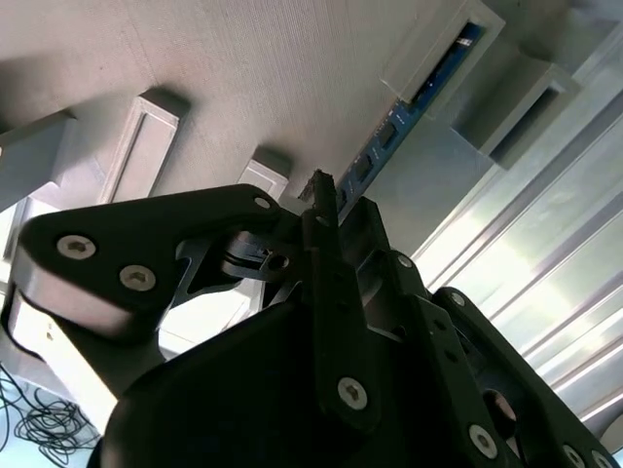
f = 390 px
In the real scene, the spot at column 240, row 120 and the spot at column 340, row 28 are separated by 0.051 metres, point to point.
From the lens, the spot at column 240, row 120 is about 0.155 metres away.
Straight-line distance, the spot at column 503, row 29 to the spot at column 238, row 382: 0.147 metres.
